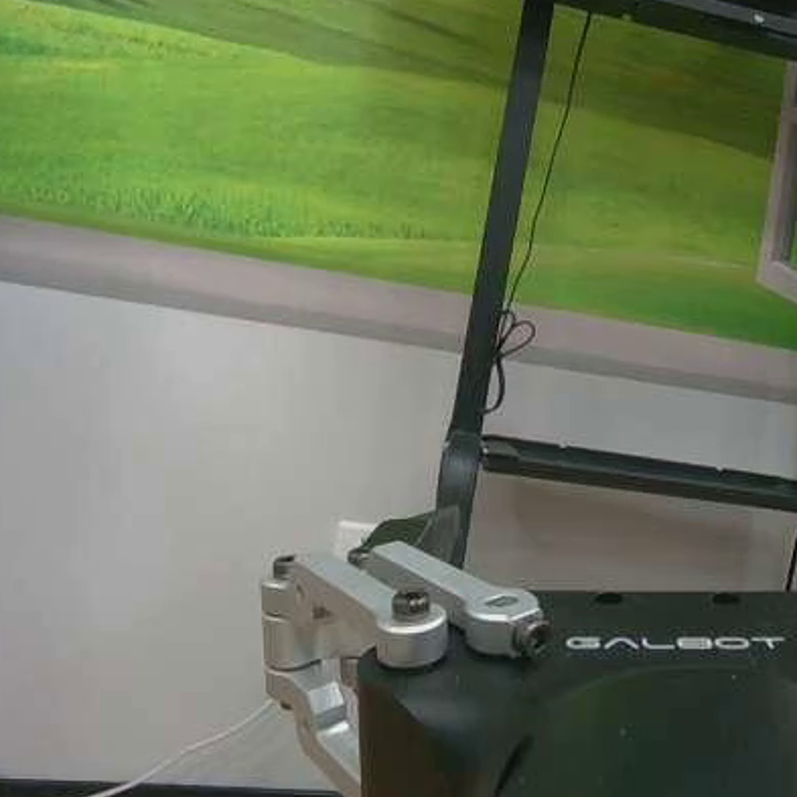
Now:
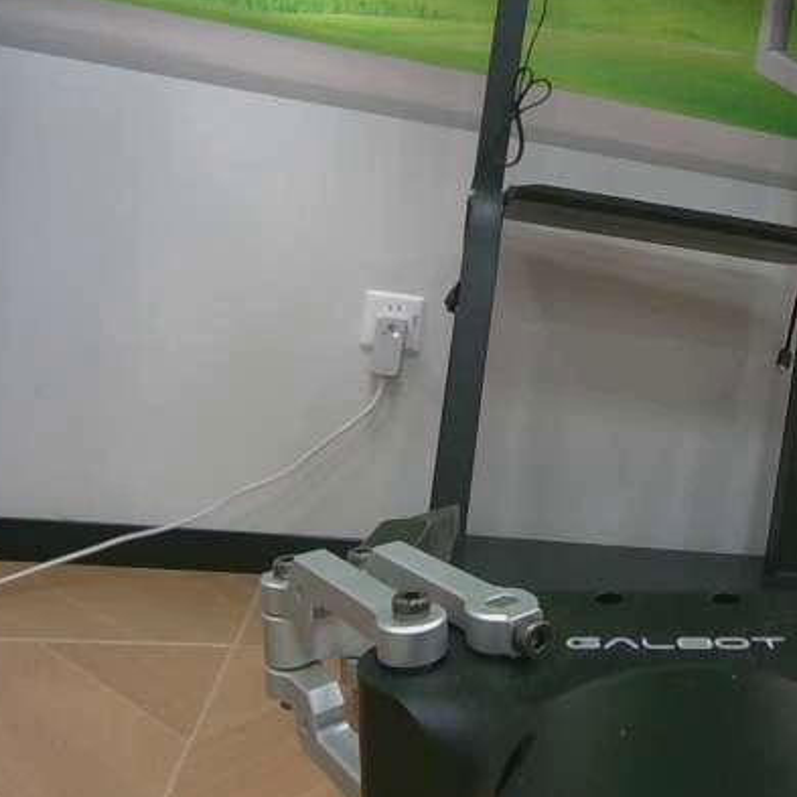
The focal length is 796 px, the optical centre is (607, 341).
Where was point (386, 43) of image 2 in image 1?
[370, 265]
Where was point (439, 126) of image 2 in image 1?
[420, 348]
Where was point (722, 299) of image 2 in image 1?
[719, 522]
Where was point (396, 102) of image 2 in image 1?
[378, 324]
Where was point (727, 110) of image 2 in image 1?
[726, 324]
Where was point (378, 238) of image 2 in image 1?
[353, 465]
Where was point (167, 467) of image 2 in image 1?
[114, 714]
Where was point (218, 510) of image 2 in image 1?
[166, 760]
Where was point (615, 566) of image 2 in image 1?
out of view
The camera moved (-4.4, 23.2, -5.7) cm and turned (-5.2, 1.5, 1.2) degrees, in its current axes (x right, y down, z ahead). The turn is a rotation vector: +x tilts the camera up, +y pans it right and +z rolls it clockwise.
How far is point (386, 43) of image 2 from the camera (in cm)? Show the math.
Match in image 1: (370, 265)
Lens distortion: small
Without the rotation = (370, 265) rotated by (5.2, -1.5, -1.2) degrees = (342, 196)
Shift in y = 196 - 43 = 153 px
Pixels from centre = 196 - 341 = -145 px
Depth = (focal length × move down - pixels from centre × move ahead) / shift = (796 × 23.2 - (-145) × (-5.7)) / 153 = (18467.2 - 826.5) / 153 = 17640.7 / 153 = 115.3 cm
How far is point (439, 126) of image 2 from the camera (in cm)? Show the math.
Match in image 1: (420, 348)
Lens distortion: small
Without the rotation = (420, 348) rotated by (5.2, -1.5, -1.2) degrees = (397, 280)
Shift in y = 280 - 126 = 154 px
Pixels from centre = 280 - 341 = -61 px
Depth = (focal length × move down - pixels from centre × move ahead) / shift = (796 × 23.2 - (-61) × (-5.7)) / 154 = (18467.2 - 347.7) / 154 = 18119.5 / 154 = 117.7 cm
